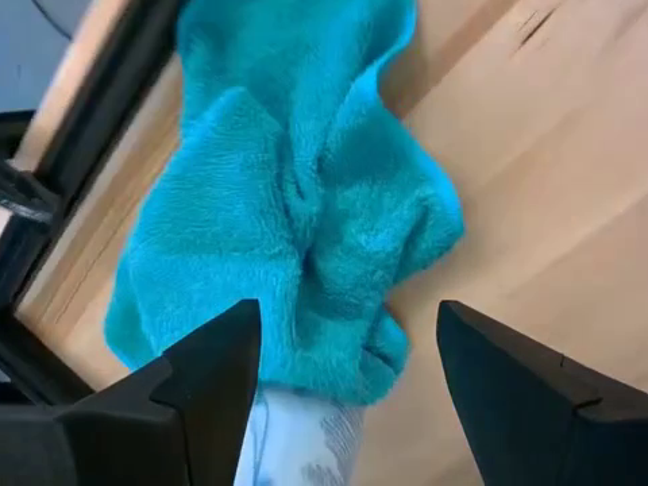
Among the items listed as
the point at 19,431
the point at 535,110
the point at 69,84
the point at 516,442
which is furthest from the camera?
the point at 69,84

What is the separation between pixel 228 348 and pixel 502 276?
0.496ft

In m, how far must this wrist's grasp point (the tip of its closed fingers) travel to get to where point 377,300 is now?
0.079

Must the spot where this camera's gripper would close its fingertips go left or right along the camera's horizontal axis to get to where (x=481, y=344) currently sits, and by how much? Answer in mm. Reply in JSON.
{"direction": "right", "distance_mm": 23}

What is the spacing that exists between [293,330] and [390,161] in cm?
7.7

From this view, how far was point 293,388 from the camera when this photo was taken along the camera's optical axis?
169mm

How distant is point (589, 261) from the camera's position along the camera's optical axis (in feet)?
0.598

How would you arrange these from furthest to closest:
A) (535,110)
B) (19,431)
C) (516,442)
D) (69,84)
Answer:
(69,84) → (535,110) → (516,442) → (19,431)

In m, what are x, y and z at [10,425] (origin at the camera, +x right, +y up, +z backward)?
(-0.025, -0.014, -0.034)

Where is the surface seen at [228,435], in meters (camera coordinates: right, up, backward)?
(-0.017, -0.035, -0.078)

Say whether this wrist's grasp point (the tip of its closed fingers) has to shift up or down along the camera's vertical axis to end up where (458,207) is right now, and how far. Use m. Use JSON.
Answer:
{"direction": "up", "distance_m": 0.034}

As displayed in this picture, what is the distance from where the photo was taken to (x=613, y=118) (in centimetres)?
16.5

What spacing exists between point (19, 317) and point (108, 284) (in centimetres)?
8.4

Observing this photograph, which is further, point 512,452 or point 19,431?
point 512,452

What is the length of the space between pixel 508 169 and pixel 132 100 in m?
0.173

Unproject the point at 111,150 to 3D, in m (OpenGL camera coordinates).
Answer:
(-0.109, 0.047, -0.221)

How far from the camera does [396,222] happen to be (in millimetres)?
177

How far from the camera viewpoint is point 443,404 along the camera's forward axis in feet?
0.728

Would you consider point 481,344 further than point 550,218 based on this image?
No

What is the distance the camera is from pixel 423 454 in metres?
0.236

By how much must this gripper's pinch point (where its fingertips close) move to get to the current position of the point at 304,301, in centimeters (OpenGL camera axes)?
(-1.6, -0.5, -7.3)

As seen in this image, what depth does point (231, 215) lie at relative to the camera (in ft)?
0.578

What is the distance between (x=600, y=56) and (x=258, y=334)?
157 millimetres

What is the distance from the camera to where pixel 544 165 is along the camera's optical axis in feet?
0.575

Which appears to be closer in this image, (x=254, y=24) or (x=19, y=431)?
(x=19, y=431)

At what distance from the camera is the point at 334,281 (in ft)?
0.599

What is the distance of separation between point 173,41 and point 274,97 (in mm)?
56
